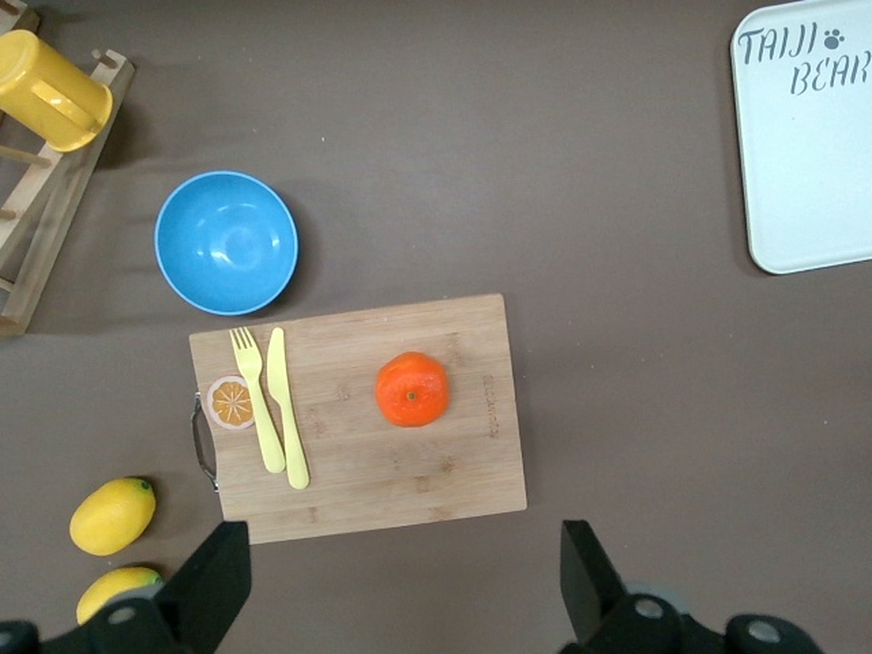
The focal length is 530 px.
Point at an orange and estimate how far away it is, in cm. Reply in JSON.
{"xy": [413, 395], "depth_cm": 49.5}
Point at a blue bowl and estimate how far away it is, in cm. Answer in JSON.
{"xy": [225, 232], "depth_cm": 52.9}
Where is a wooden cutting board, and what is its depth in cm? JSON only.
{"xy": [383, 476], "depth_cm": 56.4}
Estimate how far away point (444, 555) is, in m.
0.589
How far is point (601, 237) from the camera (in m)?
0.550
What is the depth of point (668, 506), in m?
0.585
